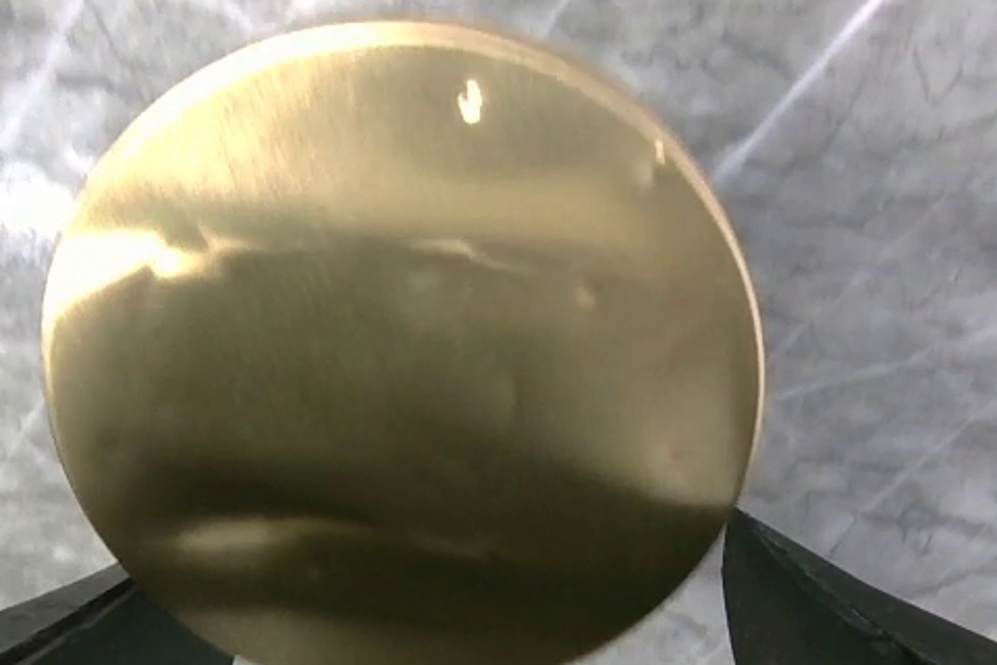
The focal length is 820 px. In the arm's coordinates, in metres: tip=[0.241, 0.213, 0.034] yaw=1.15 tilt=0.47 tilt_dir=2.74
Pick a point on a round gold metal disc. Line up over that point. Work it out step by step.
Round gold metal disc: pixel (406, 356)
Going straight down, the gripper lands at: (482, 535)
Gap right in the picture ≈ -0.006 m
Gap up in the picture ≈ 0.049 m
Picture right, in the arm's axes = (cos(yaw), sin(yaw)) = (cos(1.15), sin(1.15)) = (0.408, 0.913)
Picture up, in the arm's axes = (-sin(yaw), cos(yaw)) = (-0.913, 0.408)
Move = gap right × picture right + gap up × picture up = -0.006 × (0.408, 0.913) + 0.049 × (-0.913, 0.408) = (-0.047, 0.015) m
Goal = tip + move = (0.241, 0.213) + (-0.047, 0.015) = (0.194, 0.228) m
Distance to move = √((-0.047)² + 0.015²) = 0.049 m
Lined up before moving (within 0.02 m)? 0.049 ≥ 0.02, so no
